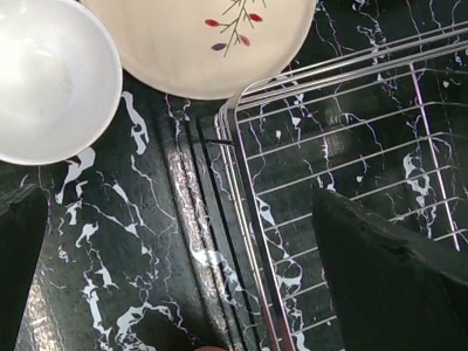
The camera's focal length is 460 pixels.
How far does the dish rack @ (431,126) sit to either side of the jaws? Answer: Right: 24.0 cm
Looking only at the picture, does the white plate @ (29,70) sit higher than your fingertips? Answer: Yes
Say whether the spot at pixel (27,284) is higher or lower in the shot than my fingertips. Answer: Lower
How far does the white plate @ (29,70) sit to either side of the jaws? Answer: Left: 11.7 cm
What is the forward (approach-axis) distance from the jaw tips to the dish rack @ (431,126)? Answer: 21.4 cm
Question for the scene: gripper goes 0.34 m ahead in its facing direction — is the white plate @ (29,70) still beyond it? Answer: No
